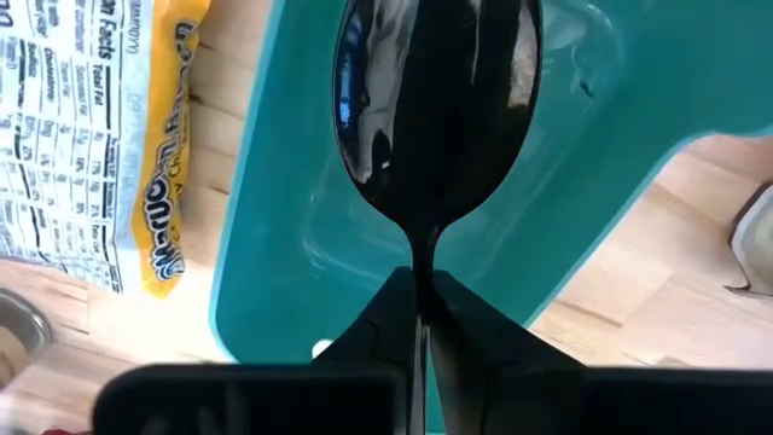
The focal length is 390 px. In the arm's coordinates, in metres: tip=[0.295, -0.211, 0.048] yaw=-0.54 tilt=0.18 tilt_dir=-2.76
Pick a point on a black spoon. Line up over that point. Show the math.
Black spoon: pixel (436, 115)
Spot straight below the gripper: (428, 198)
Gap right in the picture ≈ 0.000 m
Gap up in the picture ≈ 0.048 m
Picture right, in the arm's axes = (cos(yaw), sin(yaw)) = (cos(-0.54), sin(-0.54)) = (0.858, -0.514)
Picture up, in the arm's axes = (-sin(yaw), cos(yaw)) = (0.514, 0.858)
Move = gap right · picture right + gap up · picture up = 0.000 · (0.858, -0.514) + 0.048 · (0.514, 0.858) = (0.025, 0.041) m
Goal = tip + move = (0.295, -0.211) + (0.025, 0.041) = (0.320, -0.170) m
Length of the move = √(0.025² + 0.041²) = 0.048 m
Lined up to begin with (within 0.02 m)? 0.048 ≥ 0.02, so no
